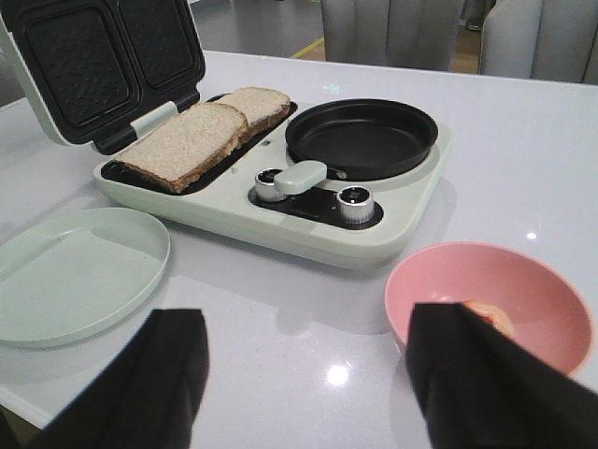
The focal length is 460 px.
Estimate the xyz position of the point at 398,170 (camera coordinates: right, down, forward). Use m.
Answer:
(0.100, -0.042, 0.449)

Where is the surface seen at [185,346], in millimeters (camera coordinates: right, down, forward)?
(-22, 26, 91)

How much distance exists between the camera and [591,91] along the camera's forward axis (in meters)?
0.733

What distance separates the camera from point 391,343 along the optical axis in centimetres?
36.8

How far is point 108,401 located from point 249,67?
36.64 inches

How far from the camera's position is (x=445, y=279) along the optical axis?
14.58 inches

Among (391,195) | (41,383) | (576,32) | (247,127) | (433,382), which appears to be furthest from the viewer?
(576,32)

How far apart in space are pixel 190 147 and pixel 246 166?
2.52 inches

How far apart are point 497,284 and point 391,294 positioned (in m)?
0.096

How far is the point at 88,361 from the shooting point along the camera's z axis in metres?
0.375

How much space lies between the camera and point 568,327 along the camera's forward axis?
12.49 inches

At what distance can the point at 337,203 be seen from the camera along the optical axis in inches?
15.97

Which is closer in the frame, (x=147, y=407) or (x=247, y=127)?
(x=147, y=407)

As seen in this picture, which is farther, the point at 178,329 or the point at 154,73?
the point at 154,73

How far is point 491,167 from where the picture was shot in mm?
568

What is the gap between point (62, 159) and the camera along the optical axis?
26.32 inches

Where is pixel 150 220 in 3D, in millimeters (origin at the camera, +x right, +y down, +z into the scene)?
(-155, 7, 491)

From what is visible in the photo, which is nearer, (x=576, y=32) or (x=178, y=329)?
(x=178, y=329)

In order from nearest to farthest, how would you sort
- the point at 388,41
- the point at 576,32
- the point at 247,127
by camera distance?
1. the point at 247,127
2. the point at 576,32
3. the point at 388,41

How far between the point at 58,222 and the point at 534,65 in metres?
1.142

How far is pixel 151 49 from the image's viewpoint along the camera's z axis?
0.586 meters

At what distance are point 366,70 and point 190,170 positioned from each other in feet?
1.756

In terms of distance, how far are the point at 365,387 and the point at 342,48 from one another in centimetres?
154.9
